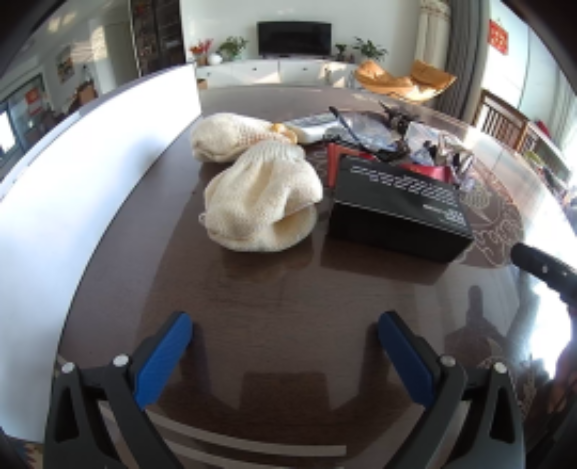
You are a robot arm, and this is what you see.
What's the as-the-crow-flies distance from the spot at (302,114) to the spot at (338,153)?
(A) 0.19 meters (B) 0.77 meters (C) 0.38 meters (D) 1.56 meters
A
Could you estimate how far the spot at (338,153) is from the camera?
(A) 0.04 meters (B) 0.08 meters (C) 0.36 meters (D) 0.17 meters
D
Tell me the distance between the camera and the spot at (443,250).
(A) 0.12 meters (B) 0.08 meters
A
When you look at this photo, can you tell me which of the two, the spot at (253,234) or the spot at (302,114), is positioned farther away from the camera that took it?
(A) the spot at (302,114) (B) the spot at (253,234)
A
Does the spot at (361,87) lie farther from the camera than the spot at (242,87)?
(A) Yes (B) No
A
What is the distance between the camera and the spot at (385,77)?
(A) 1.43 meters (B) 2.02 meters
A
